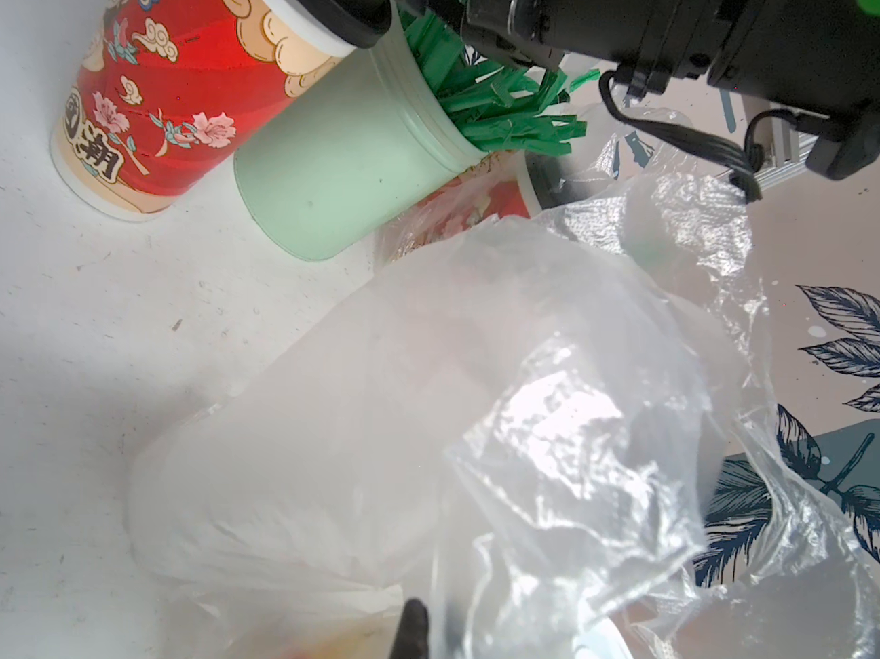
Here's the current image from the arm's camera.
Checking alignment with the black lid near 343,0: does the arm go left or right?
left
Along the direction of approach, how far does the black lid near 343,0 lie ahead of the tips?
approximately 130 mm
